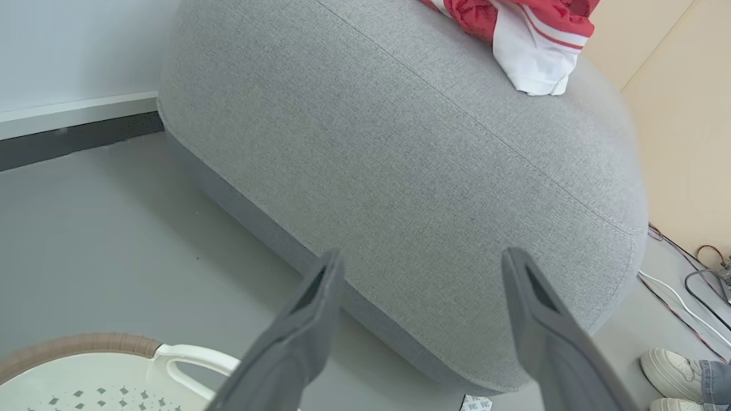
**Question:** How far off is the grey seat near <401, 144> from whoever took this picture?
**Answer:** 35 centimetres

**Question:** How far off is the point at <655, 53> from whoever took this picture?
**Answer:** 112 centimetres

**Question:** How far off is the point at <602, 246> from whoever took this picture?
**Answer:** 32 centimetres

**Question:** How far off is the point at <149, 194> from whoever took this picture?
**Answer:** 54 centimetres

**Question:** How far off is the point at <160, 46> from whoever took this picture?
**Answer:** 55 centimetres

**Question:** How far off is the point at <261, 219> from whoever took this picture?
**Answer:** 47 centimetres

